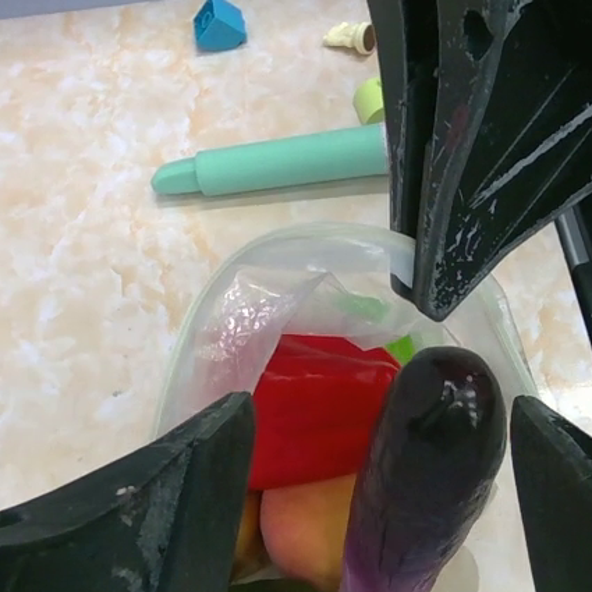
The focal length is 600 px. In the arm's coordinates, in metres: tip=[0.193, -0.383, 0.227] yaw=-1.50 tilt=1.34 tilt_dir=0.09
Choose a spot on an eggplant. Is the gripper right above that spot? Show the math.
Eggplant: at (435, 456)
Going straight down, the gripper lands at: (382, 434)
Offset right in the picture: about 0.014 m
Offset up in the picture: about -0.007 m
Picture right, in the arm's axes = (cos(yaw), sin(yaw)) = (cos(-1.50), sin(-1.50)) = (0.071, -0.997)
Picture up, in the arm's axes = (-sin(yaw), cos(yaw)) = (0.997, 0.071)
Move = offset right * picture right + offset up * picture up = 0.014 * (0.071, -0.997) + (-0.007) * (0.997, 0.071) = (-0.006, -0.014) m
Goal = tip + move = (0.193, -0.383) + (-0.006, -0.014) = (0.187, -0.397) m
Length of the move = sqrt((-0.006)^2 + (-0.014)^2) = 0.015 m
Lined up (within 0.02 m)? 0.015 < 0.02, so yes
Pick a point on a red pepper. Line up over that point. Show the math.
Red pepper: at (325, 382)
Going straight down, the gripper lands at: (382, 434)
Offset right in the picture: about -0.028 m
Offset up in the picture: about 0.042 m
Picture right, in the arm's axes = (cos(yaw), sin(yaw)) = (cos(-1.50), sin(-1.50)) = (0.071, -0.997)
Picture up, in the arm's axes = (-sin(yaw), cos(yaw)) = (0.997, 0.071)
Move = offset right * picture right + offset up * picture up = -0.028 * (0.071, -0.997) + 0.042 * (0.997, 0.071) = (0.040, 0.031) m
Goal = tip + move = (0.193, -0.383) + (0.040, 0.031) = (0.233, -0.352) m
Length of the move = sqrt(0.040^2 + 0.031^2) = 0.051 m
Lined up to begin with (within 0.02 m)? 0.051 >= 0.02, so no
